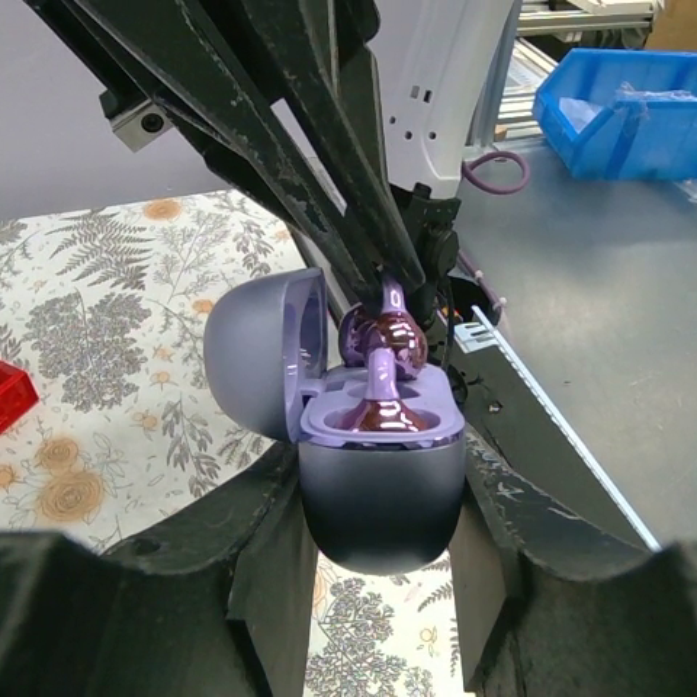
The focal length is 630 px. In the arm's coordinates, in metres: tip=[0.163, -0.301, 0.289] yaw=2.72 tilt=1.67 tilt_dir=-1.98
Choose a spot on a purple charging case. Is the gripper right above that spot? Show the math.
Purple charging case: pixel (382, 479)
Where the gripper would land: (382, 433)
Offset right in the picture ≈ 0.000 m
Offset up in the picture ≈ -0.041 m
Picture right, in the arm's axes = (cos(yaw), sin(yaw)) = (cos(2.72), sin(2.72)) = (-0.912, 0.409)
Picture up, in the arm's axes = (-sin(yaw), cos(yaw)) = (-0.409, -0.912)
Move = offset right * picture right + offset up * picture up = 0.000 * (-0.912, 0.409) + (-0.041) * (-0.409, -0.912) = (0.017, 0.037) m
Goal = tip + move = (0.163, -0.301) + (0.017, 0.037) = (0.180, -0.264) m
Distance to move = sqrt(0.017^2 + 0.037^2) = 0.041 m
Lined up (within 0.02 m)? 0.041 >= 0.02, so no
